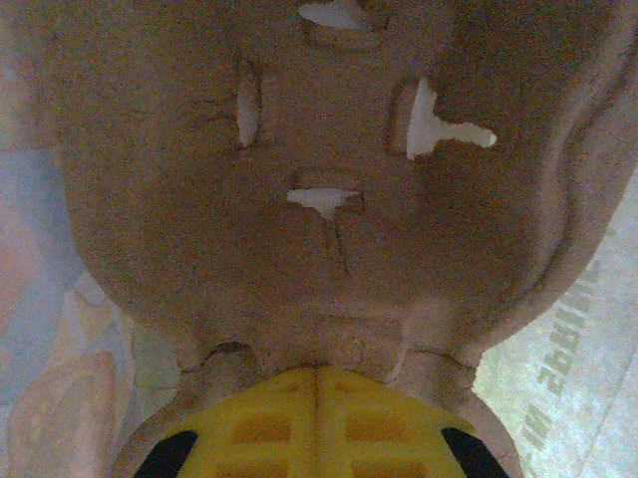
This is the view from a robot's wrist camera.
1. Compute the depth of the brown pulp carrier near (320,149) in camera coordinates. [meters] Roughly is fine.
It's about 0.11 meters away.
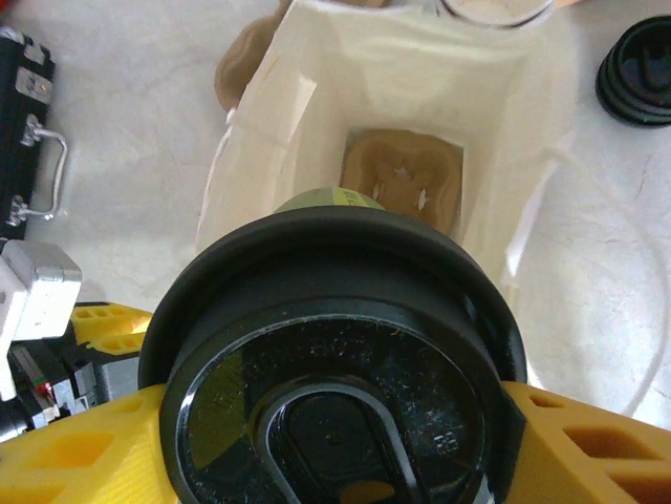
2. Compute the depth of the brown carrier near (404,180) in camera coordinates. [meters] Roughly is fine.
It's about 0.40 meters away.
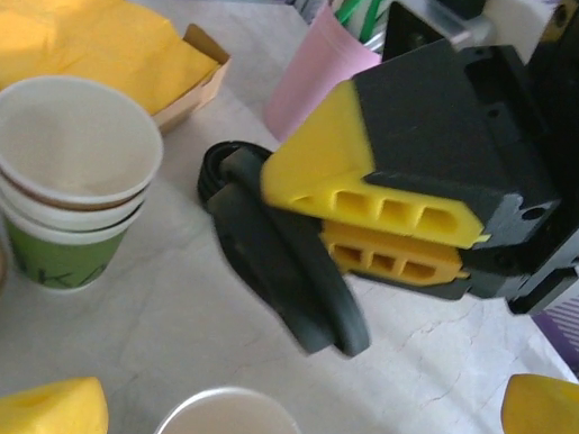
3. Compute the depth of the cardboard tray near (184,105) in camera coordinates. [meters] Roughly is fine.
It's about 0.45 meters away.
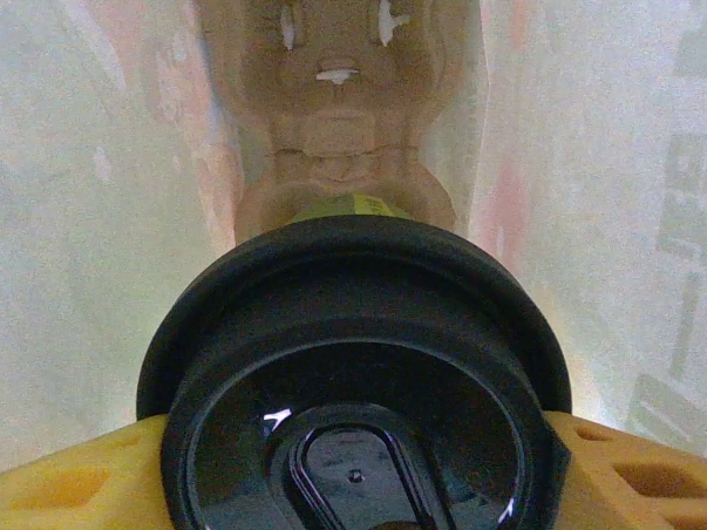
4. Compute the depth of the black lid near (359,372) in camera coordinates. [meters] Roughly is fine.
It's about 0.08 meters away.
